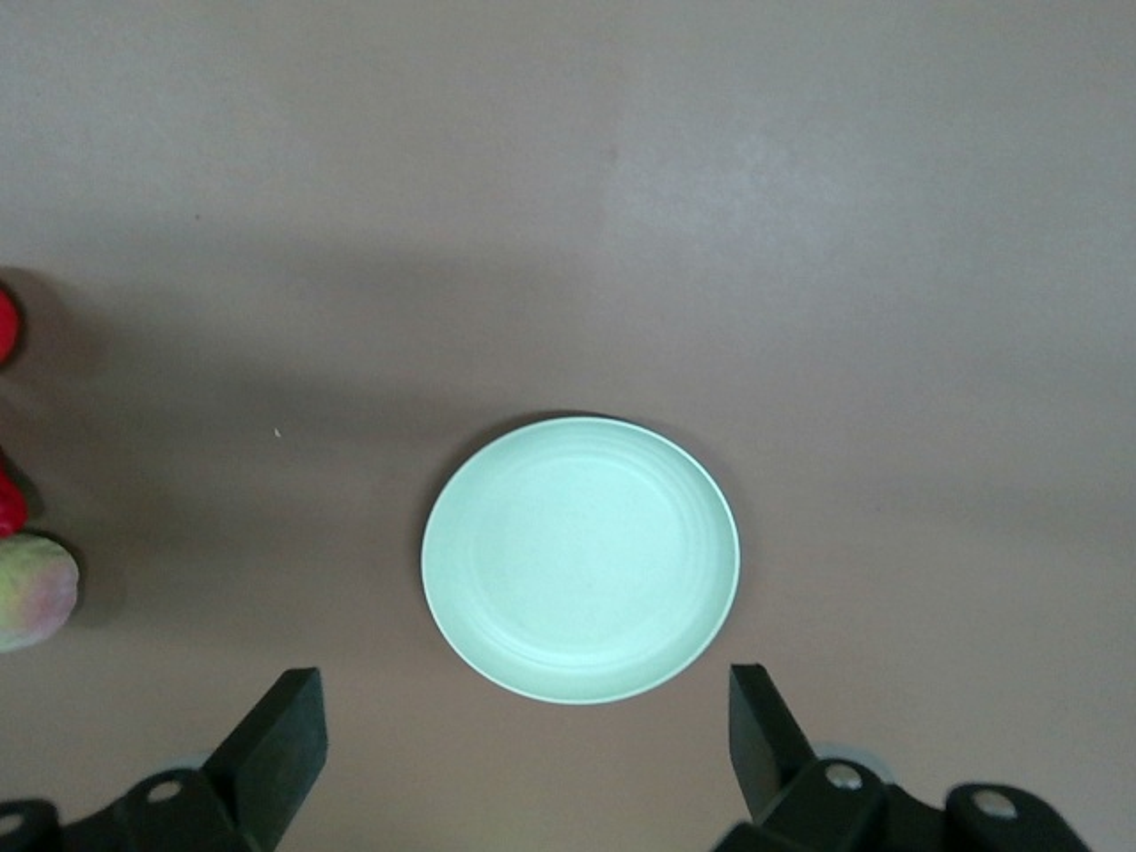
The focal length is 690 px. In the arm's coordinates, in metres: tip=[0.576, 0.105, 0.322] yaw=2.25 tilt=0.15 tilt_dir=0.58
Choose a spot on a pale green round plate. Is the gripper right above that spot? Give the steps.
Pale green round plate: pixel (581, 540)
Where the gripper would land: (558, 392)
Offset right in the picture ≈ 0.015 m
Offset up in the picture ≈ -0.109 m
Picture right, in the arm's axes = (cos(yaw), sin(yaw)) = (cos(2.25), sin(2.25)) = (-0.628, 0.778)
Picture up, in the arm's axes = (-sin(yaw), cos(yaw)) = (-0.778, -0.628)
Move = offset right · picture right + offset up · picture up = 0.015 · (-0.628, 0.778) + (-0.109) · (-0.778, -0.628) = (0.075, 0.080) m
Goal = tip + move = (0.576, 0.105) + (0.075, 0.080) = (0.651, 0.185) m
Length of the move = √(0.075² + 0.080²) = 0.110 m
Lined up (within 0.02 m)? 0.110 ≥ 0.02, so no
